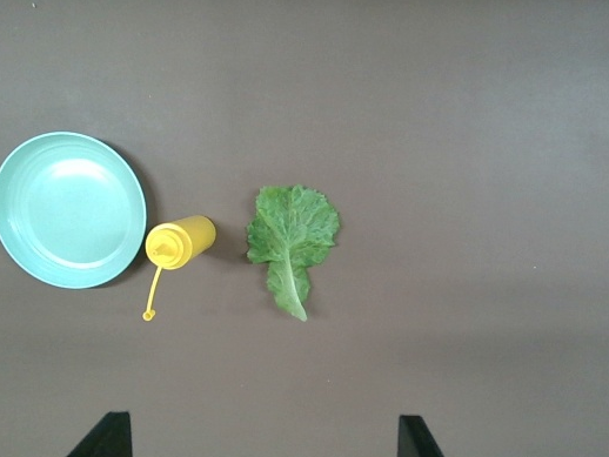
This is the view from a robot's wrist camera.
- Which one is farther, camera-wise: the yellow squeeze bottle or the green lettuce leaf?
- The green lettuce leaf is the more distant one.
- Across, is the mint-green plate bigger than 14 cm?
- Yes
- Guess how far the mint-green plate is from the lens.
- Close to 59.1 cm.
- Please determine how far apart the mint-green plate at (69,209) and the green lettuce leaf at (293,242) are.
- I get 29.6 cm.
